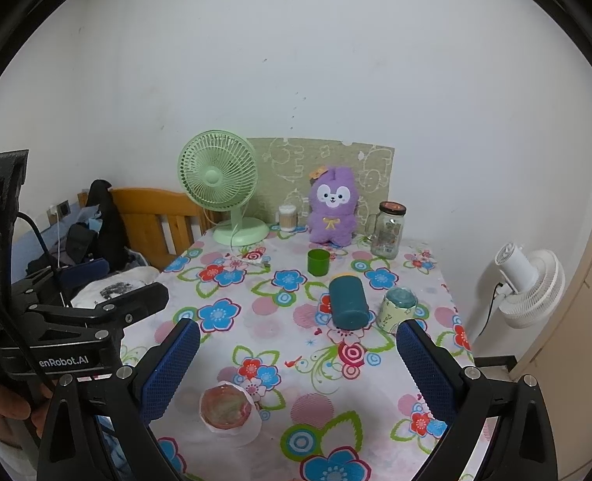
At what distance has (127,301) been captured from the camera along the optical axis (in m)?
0.110

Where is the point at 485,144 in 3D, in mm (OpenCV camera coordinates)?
(585, -308, 526)

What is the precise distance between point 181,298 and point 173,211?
0.490m

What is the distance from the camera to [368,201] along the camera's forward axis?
0.710 metres

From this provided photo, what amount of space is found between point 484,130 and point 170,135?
1.055 metres

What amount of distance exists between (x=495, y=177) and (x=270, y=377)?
83.7 cm

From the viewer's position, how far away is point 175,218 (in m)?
0.853

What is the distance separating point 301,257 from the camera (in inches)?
24.55

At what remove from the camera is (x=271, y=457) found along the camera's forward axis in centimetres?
20.2

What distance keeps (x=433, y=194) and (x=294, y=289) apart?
0.516m

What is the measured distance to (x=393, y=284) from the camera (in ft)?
1.698

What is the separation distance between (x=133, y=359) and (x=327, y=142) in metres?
0.712

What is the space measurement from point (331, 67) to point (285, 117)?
8.08 inches

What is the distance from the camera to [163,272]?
21.69 inches

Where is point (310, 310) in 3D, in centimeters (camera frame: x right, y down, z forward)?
(2.9, 13.5, 44.9)

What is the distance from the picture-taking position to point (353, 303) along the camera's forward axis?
1.285 ft

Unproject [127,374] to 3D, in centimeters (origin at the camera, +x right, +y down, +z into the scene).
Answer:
(-6.0, 4.6, 5.9)

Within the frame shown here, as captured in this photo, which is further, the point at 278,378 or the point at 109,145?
the point at 109,145

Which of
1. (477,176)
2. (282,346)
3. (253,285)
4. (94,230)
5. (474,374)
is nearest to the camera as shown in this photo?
(474,374)

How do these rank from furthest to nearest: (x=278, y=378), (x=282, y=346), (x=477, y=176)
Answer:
(x=477, y=176) → (x=282, y=346) → (x=278, y=378)

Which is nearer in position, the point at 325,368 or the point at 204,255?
the point at 325,368

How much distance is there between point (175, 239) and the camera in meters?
0.901
